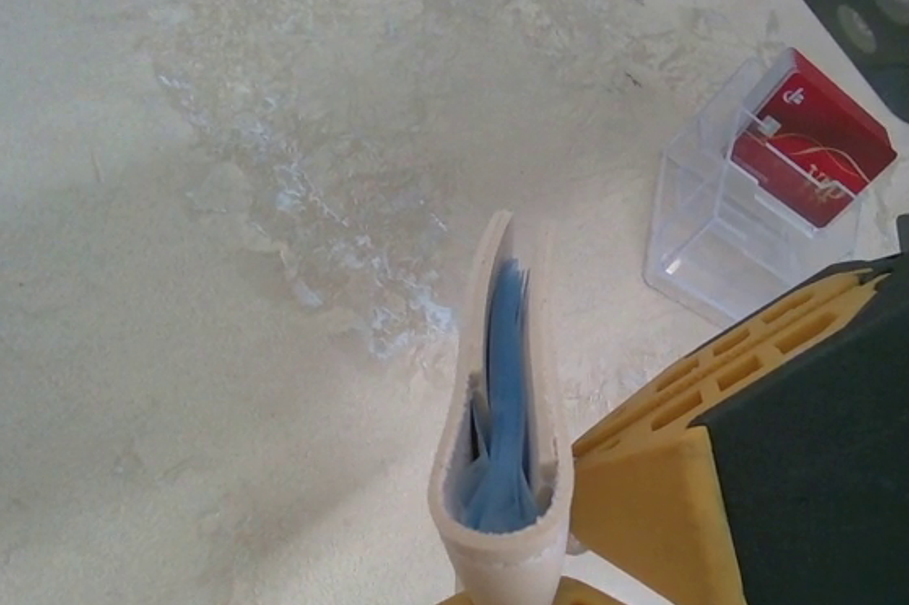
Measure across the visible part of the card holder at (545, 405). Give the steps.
Physical span: about 1.4 cm
Opposite edges: (444, 428), (564, 438)
Apparent span = sqrt((564 - 444)^2 + (438 - 428)^2) = 120 px
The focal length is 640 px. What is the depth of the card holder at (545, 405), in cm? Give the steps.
Distance = focal length * physical span / apparent span = 640 * 1.4 / 120 = 7.5 cm
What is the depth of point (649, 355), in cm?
32.3
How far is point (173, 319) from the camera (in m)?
0.21
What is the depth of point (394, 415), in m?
0.24
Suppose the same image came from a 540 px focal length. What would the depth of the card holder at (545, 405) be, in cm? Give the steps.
Distance = focal length * physical span / apparent span = 540 * 1.4 / 120 = 6.3 cm
